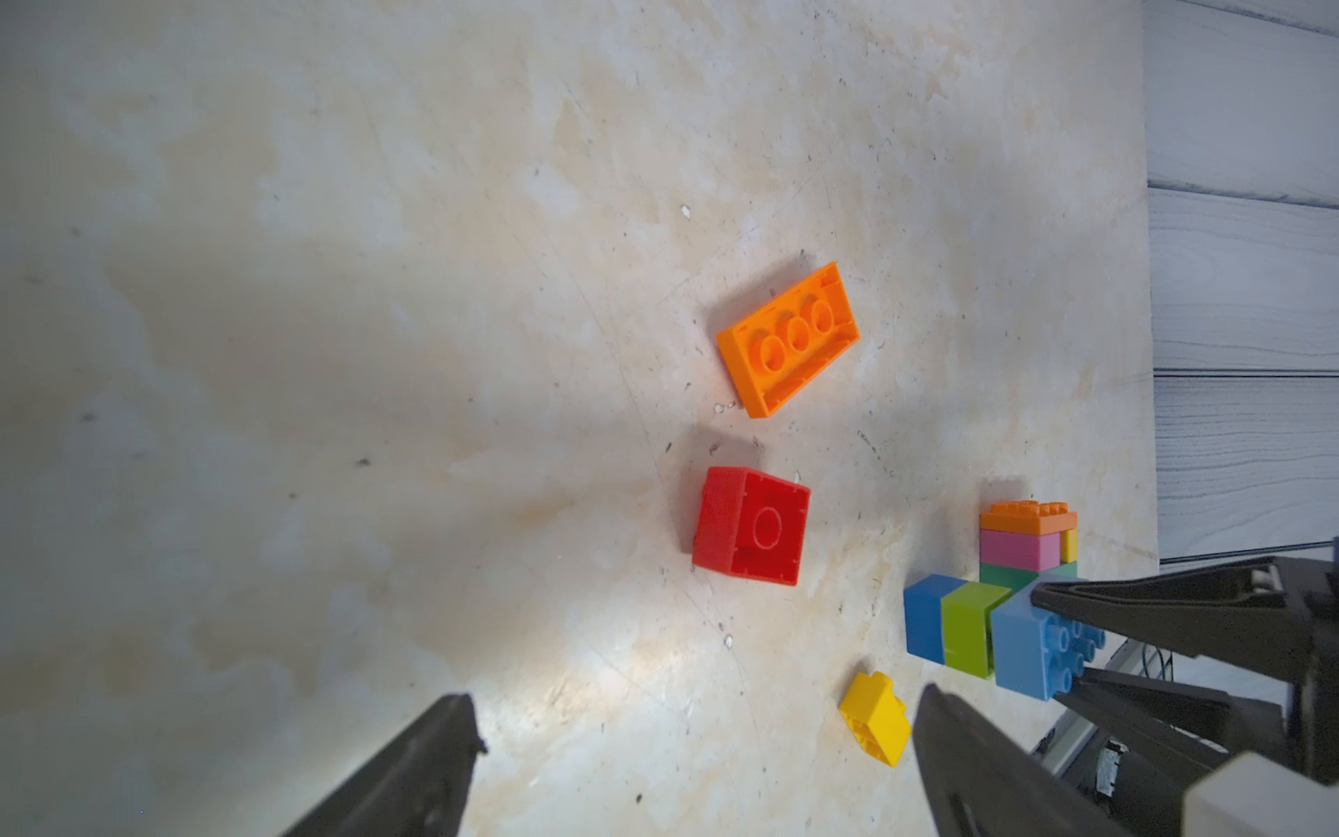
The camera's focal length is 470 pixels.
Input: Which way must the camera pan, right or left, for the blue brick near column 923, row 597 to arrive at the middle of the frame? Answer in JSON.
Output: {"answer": "right"}
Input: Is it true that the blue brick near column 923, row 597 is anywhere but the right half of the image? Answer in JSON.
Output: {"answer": "no"}
